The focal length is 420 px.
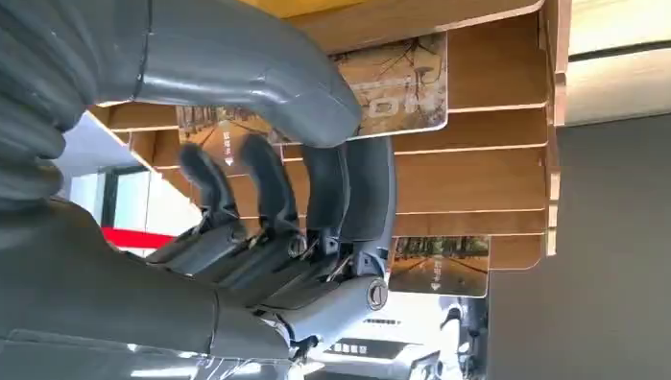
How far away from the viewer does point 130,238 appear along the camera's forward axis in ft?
4.36

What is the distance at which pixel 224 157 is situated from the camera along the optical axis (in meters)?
0.18

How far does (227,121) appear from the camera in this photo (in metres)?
0.18

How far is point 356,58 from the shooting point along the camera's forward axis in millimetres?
144

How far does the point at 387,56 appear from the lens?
0.14 meters

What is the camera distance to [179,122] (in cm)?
19.1
